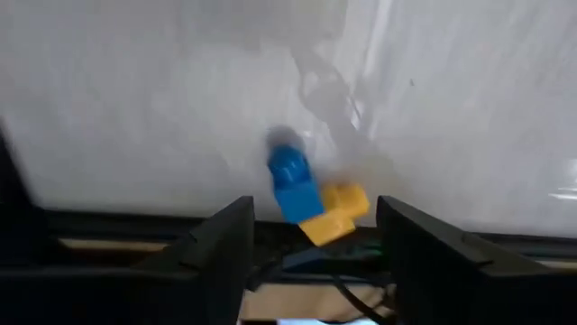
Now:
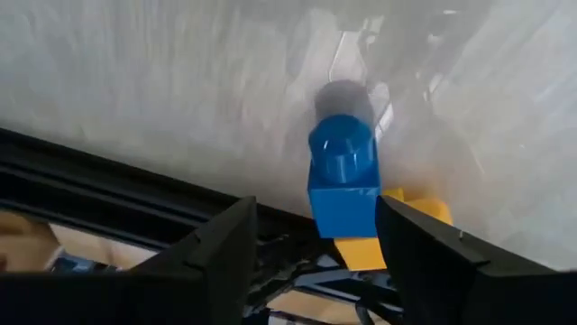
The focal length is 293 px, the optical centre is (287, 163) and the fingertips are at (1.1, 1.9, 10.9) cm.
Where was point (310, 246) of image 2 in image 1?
[289, 237]
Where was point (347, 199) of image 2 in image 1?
[300, 194]
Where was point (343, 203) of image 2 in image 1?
[298, 197]
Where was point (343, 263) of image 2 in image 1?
[310, 241]
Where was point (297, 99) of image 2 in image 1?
[254, 142]
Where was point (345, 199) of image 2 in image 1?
[299, 194]
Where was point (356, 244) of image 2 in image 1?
[316, 225]
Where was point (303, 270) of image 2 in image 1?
[288, 253]
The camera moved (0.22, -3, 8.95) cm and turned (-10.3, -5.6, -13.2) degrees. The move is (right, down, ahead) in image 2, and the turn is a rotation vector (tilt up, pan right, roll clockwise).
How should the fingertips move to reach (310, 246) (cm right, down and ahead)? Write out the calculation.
Same point in image 1: (289, 237)
Lens distortion: small
Without the rotation = (289, 237) rotated by (10.3, 5.6, 13.2) degrees = (306, 185)
Disparity in y = 185 - 246 = -61 px
Pixels from centre = 185 - 163 = 22 px
Depth = (focal length · move down - pixels from centre · move ahead) / disparity = (293 · (-3) - 22 · 8.95) / (-61) = (-879 - 196.9) / (-61) = -1075.9 / (-61) = 17.6 cm
Right of the camera = (x - centre x) · depth / focal length = (310 - 287) · 17.6 / 293 = 1.4 cm
Down from the camera = (y - centre y) · depth / focal length = (246 - 163) · 17.6 / 293 = 5.0 cm
Offset = (right, down, depth) - fingertips = (1.4, 5.0, 17.6) - (1.1, 1.9, 10.9) = (0.3, 3.1, 6.7) cm
Between the fingers? no
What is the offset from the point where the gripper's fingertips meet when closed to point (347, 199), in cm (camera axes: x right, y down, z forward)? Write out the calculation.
Same point in image 1: (300, 194)
Lens distortion: small
Without the rotation = (300, 194) rotated by (10.3, 5.6, 13.2) degrees = (327, 147)
Disparity in y = 147 - 199 = -52 px
Pixels from centre = 147 - 163 = -16 px
Depth = (focal length · move down - pixels from centre · move ahead) / disparity = (293 · (-3) - (-16) · 8.95) / (-52) = (-879 - (-143.2)) / (-52) = -735.8 / (-52) = 14.1 cm
Right of the camera = (x - centre x) · depth / focal length = (347 - 287) · 14.1 / 293 = 2.9 cm
Down from the camera = (y - centre y) · depth / focal length = (199 - 163) · 14.1 / 293 = 1.7 cm
Offset = (right, down, depth) - fingertips = (2.9, 1.7, 14.1) - (1.1, 1.9, 10.9) = (1.8, -0.2, 3.2) cm
Between the fingers? no
